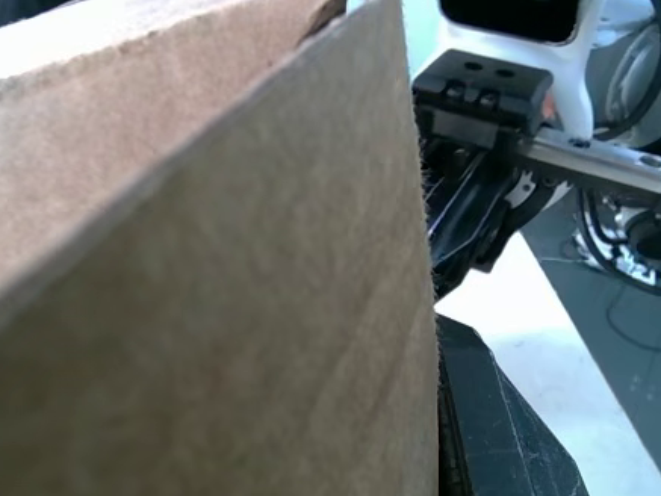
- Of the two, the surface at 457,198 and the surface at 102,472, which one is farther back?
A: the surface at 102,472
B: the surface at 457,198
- B
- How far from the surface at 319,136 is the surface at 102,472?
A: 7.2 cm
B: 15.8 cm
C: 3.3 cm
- C
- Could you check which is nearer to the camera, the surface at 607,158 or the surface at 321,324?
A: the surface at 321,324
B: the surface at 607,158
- A
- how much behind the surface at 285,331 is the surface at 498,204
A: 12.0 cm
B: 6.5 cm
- A
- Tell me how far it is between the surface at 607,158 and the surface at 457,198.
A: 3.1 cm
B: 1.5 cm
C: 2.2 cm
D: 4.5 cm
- D
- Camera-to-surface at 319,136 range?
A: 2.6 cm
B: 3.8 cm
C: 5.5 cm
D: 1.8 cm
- C
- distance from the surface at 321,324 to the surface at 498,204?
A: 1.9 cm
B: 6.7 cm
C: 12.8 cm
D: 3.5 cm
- C
